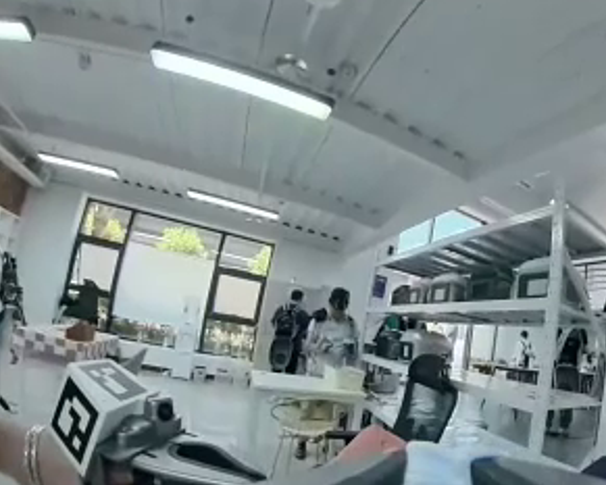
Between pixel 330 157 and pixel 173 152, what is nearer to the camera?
pixel 330 157

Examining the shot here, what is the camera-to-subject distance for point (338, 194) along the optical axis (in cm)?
431.4

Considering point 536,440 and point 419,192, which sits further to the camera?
point 419,192

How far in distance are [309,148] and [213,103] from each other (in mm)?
1008

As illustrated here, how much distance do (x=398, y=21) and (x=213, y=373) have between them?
554.0cm

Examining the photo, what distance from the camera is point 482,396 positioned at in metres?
1.129

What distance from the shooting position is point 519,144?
202.7 cm

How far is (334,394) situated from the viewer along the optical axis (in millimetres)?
2107

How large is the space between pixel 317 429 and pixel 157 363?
4217 millimetres

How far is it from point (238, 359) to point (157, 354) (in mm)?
1374

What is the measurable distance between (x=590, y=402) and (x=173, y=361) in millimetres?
5799

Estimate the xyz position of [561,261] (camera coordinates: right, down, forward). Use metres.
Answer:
(0.977, 0.037, 0.945)

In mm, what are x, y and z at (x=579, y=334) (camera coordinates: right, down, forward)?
(2937, 938, 2414)

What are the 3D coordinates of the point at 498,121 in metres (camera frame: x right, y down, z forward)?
(1.376, -0.992, 2.051)

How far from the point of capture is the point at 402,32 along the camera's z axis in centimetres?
172.6

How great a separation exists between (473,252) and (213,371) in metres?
4.984

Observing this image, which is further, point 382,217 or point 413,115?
point 382,217

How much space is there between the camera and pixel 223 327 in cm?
563.3

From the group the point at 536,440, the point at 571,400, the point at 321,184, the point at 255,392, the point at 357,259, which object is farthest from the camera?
the point at 357,259

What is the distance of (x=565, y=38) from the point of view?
4.015 ft

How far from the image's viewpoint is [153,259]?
5.729m

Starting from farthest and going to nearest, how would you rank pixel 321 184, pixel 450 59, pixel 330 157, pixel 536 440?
1. pixel 321 184
2. pixel 330 157
3. pixel 450 59
4. pixel 536 440

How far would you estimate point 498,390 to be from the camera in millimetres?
1107
